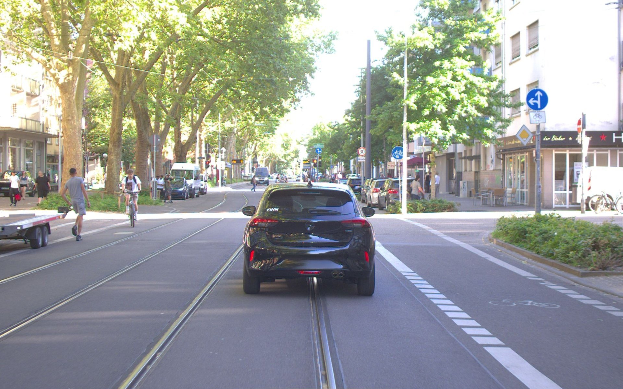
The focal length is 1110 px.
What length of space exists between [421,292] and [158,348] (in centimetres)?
607

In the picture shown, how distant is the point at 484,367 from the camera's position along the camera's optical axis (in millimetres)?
9228

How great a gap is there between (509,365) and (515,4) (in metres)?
50.5

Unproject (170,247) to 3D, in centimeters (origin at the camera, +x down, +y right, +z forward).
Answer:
(121, -300, 2397)

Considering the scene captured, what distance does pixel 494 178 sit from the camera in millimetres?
64571

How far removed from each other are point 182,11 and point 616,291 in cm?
3677

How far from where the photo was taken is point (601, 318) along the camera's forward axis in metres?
13.2

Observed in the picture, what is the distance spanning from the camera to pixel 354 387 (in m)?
8.09

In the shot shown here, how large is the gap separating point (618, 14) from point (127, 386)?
43956 millimetres

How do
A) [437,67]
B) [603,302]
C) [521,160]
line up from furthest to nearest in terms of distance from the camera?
[521,160]
[437,67]
[603,302]

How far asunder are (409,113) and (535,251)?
24.8 m

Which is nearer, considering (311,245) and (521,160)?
(311,245)

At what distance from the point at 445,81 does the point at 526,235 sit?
71.7ft

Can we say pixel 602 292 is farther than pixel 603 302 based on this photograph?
Yes

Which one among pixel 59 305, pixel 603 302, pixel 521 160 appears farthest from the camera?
pixel 521 160

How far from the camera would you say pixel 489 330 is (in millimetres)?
11625

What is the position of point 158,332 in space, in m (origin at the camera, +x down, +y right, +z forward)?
(1.38, -1.48, 10.92)

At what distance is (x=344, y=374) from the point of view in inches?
341

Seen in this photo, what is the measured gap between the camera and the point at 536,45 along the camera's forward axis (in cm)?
5267

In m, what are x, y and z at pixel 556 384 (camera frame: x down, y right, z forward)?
(1.48, 1.90, 8.56)

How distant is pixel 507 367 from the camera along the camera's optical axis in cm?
932

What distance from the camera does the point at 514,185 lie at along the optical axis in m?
57.7

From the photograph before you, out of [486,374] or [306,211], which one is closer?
[486,374]
